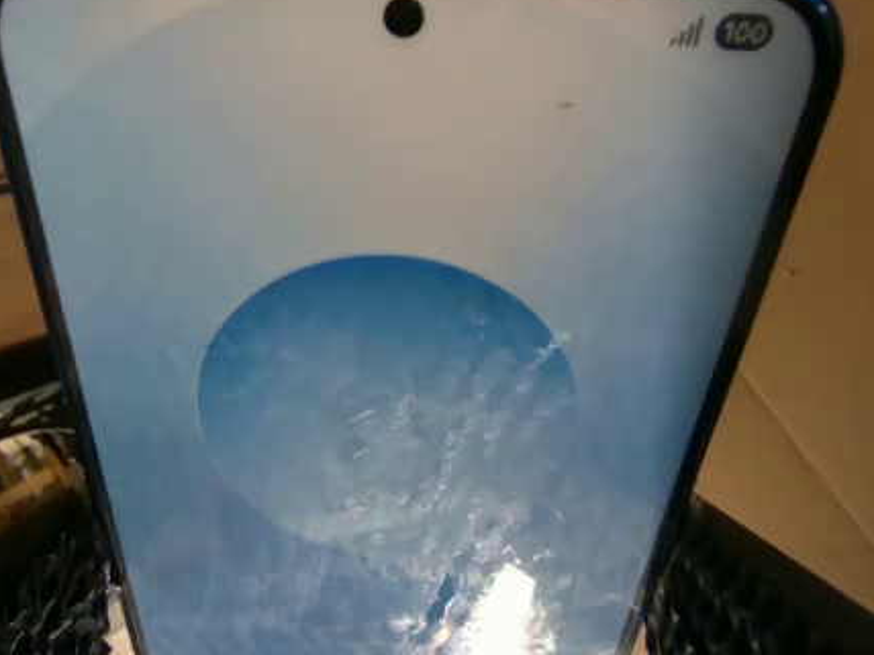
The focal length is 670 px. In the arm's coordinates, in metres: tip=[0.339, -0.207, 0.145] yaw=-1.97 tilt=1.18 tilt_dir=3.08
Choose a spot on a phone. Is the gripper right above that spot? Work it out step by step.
Phone: at (407, 172)
Spot straight below the gripper: (384, 522)
Gap right in the picture ≈ 0.029 m
Gap up in the picture ≈ 0.034 m
Picture right, in the arm's axes = (cos(yaw), sin(yaw)) = (cos(-1.97), sin(-1.97)) = (-0.389, -0.921)
Picture up, in the arm's axes = (-sin(yaw), cos(yaw)) = (0.921, -0.389)
Move = gap right × picture right + gap up × picture up = 0.029 × (-0.389, -0.921) + 0.034 × (0.921, -0.389) = (0.020, -0.040) m
Goal = tip + move = (0.339, -0.207) + (0.020, -0.040) = (0.359, -0.247) m
Distance to move = √(0.020² + (-0.040)²) = 0.045 m
Lined up (within 0.02 m)? 0.045 ≥ 0.02, so no
